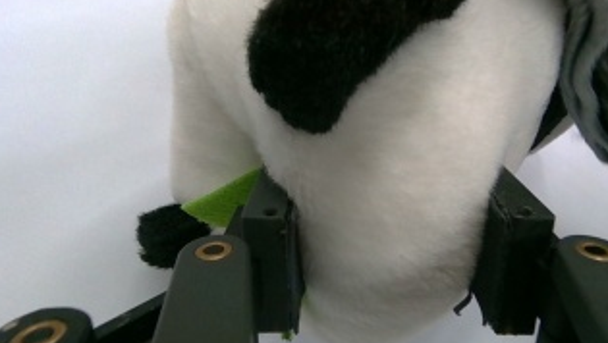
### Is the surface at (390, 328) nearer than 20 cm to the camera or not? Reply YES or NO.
YES

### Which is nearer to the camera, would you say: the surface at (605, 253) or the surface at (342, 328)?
surface at (605, 253)

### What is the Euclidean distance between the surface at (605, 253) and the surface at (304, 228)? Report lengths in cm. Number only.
5

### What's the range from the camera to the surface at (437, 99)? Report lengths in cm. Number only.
7

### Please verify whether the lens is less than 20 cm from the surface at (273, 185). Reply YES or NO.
YES

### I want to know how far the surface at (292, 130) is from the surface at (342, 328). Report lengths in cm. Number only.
5

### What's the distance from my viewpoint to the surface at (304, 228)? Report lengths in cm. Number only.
9

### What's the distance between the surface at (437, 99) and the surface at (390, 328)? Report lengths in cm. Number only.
5

